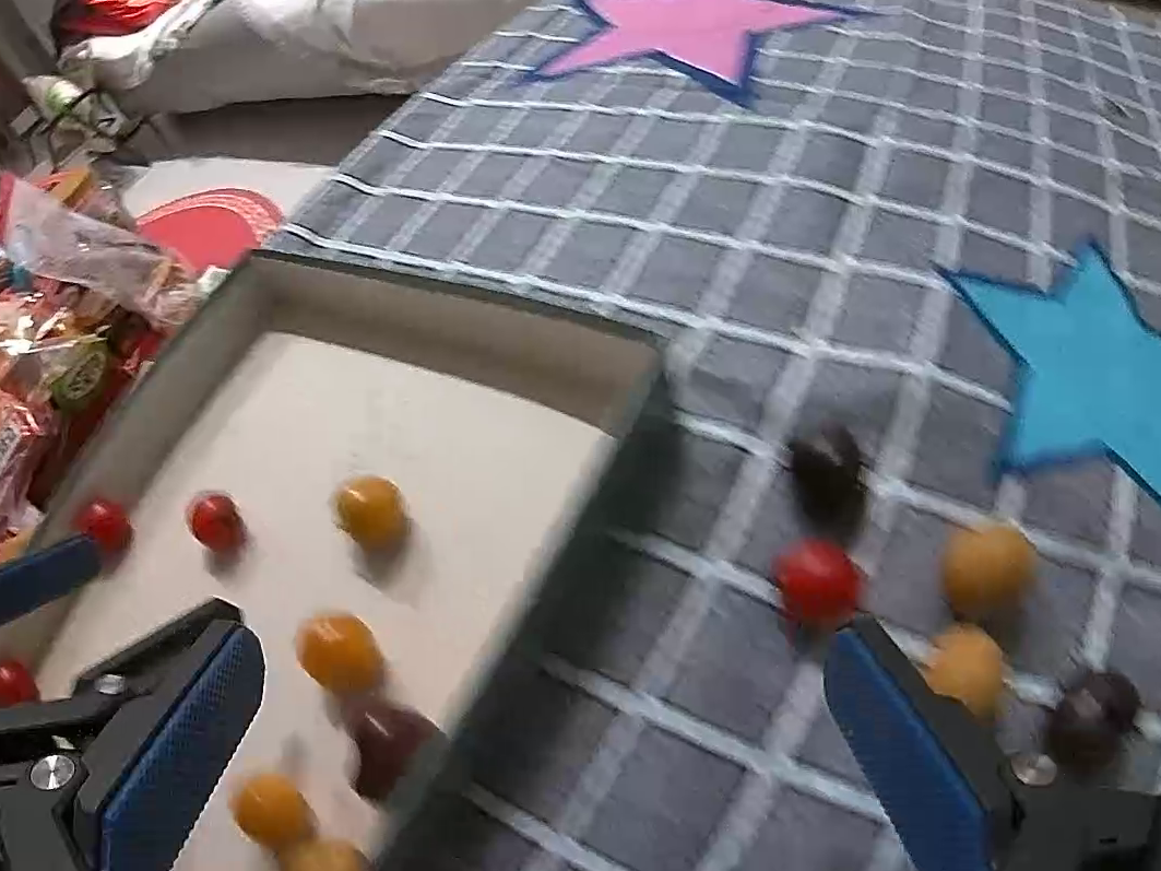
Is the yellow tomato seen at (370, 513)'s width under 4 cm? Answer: yes
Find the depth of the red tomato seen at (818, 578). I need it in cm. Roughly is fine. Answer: 16 cm
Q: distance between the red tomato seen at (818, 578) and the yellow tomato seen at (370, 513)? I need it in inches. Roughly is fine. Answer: 5 in
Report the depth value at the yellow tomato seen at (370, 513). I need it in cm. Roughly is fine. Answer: 20 cm
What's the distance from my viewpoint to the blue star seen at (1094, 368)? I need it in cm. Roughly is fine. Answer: 17 cm
